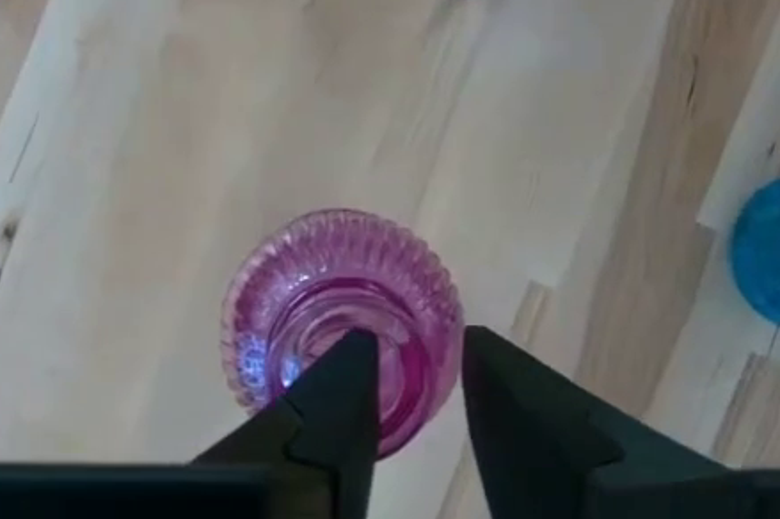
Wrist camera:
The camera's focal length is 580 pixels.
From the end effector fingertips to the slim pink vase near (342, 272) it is 0.023 m.
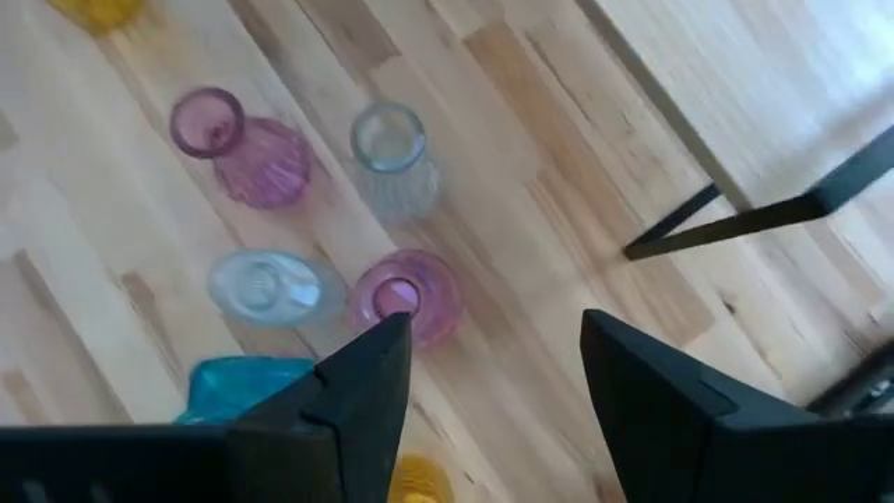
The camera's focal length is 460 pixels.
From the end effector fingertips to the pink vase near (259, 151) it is 0.216 m.
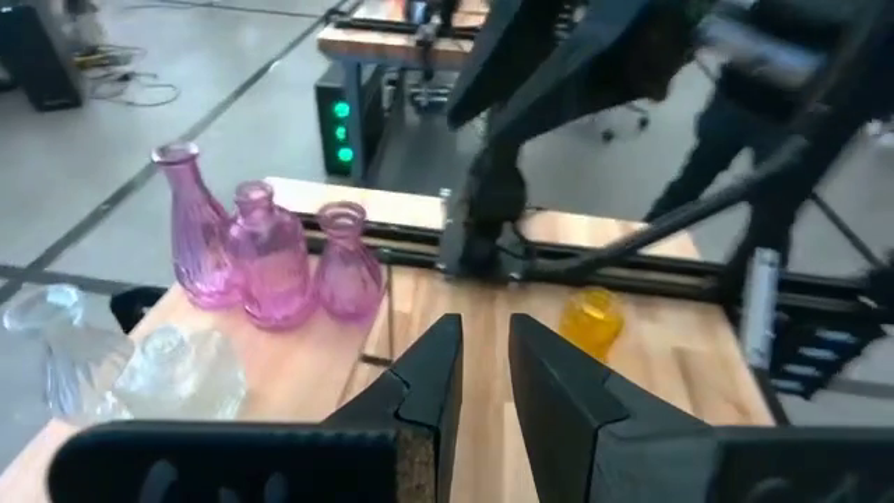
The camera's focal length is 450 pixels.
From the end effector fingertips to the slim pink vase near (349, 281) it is 0.288 m.
